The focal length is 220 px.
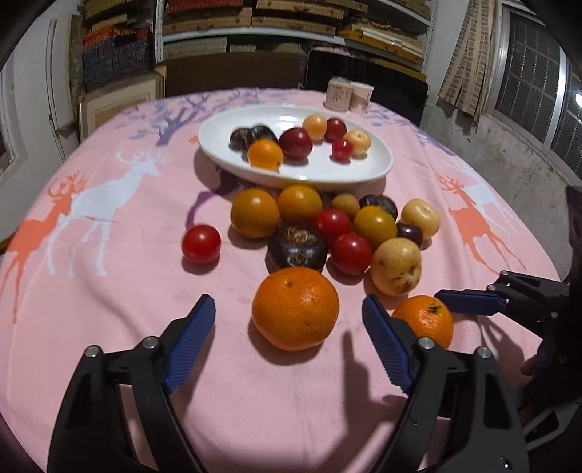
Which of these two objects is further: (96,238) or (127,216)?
(127,216)

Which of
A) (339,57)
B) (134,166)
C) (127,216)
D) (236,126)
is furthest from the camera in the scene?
(339,57)

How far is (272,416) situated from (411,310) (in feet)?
0.31

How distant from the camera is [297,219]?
0.18 m

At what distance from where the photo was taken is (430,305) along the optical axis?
10.7 cm

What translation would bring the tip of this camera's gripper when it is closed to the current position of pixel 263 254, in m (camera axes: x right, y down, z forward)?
(-0.018, -0.024, 0.039)

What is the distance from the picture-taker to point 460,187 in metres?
0.30

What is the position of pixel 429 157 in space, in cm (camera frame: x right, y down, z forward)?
(29.2, -16.9, 37.2)

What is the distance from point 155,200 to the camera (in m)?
0.20

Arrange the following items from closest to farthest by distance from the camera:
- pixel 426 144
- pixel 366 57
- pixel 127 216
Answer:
pixel 127 216
pixel 426 144
pixel 366 57

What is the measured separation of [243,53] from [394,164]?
126.5cm

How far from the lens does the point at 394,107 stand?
1307 mm

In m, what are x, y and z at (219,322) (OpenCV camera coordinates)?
(-0.043, 0.052, 0.128)

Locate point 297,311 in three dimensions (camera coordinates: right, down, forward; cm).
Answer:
(0.4, 3.3, 9.9)

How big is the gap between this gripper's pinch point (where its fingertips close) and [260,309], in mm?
30

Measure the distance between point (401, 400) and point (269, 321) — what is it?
98 millimetres

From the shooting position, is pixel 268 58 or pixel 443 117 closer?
pixel 268 58

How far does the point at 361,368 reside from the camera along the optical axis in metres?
0.11

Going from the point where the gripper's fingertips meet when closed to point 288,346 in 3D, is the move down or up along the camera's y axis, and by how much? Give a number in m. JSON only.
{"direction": "down", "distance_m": 0.018}

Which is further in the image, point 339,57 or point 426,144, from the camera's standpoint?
point 339,57

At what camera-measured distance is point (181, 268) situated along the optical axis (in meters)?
0.15

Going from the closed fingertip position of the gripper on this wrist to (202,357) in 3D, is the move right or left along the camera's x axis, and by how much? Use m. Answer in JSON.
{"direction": "left", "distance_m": 0.049}

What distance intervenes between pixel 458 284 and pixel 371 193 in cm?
14.2

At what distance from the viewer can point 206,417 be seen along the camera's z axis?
0.08 m

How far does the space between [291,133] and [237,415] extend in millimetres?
262

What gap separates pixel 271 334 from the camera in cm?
10.0

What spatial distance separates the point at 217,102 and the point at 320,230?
501 mm
